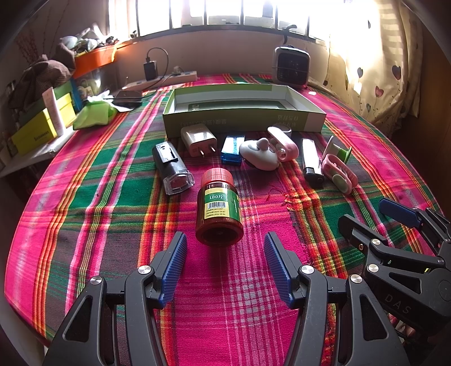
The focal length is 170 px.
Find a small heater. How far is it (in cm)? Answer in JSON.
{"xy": [292, 67], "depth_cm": 38.9}
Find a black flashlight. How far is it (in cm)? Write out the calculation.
Location: (172, 167)
Edges: (158, 171), (184, 163)
Apparent span = √((184 − 158)² + (171 − 163)²) = 27 px
True span ≈ 2.5 cm
Distance = focal length × true span / apparent span = 170 × 2.5 / 27 = 15.7 cm
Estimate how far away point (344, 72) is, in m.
0.456
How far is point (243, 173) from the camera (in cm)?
17.3
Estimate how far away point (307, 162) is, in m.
0.174
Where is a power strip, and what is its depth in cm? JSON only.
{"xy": [169, 78], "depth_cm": 44.5}
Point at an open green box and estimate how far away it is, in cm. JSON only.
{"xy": [242, 112], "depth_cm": 20.5}
